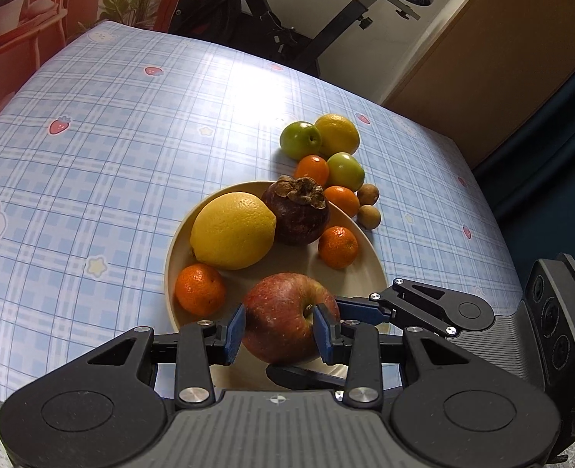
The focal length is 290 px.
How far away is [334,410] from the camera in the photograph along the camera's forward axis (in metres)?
0.054

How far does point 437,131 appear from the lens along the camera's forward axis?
26.35 inches

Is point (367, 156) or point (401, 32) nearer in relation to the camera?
point (367, 156)

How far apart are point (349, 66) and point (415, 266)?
122.5 centimetres

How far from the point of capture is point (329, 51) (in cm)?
118.0

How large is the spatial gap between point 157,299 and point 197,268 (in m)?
0.044

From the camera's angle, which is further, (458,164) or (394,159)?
(458,164)

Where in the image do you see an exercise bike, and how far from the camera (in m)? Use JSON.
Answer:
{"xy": [340, 25], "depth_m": 0.813}

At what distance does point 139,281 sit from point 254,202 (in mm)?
103

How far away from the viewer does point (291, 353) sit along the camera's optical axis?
0.443 ft

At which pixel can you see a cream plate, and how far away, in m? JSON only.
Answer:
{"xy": [365, 274], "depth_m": 0.263}

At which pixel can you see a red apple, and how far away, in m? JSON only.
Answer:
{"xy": [288, 318], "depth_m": 0.136}

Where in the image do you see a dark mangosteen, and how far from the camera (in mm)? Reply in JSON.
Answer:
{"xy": [300, 210], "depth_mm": 217}

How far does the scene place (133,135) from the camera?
25.0 cm

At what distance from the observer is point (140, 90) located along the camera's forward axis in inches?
11.28

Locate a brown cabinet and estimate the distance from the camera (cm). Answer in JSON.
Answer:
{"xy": [477, 66], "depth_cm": 49.7}

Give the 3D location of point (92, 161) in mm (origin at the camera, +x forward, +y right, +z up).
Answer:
(217, -181, 69)

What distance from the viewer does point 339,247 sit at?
24.4 cm

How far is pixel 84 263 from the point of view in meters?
0.175

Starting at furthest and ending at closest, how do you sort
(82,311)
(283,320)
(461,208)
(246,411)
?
(461,208) → (82,311) → (283,320) → (246,411)

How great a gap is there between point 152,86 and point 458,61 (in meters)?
0.666

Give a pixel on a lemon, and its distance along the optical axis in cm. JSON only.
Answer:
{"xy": [233, 231], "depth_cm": 18.2}

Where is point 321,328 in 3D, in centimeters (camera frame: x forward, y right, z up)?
(11.2, 1.4, -3.8)
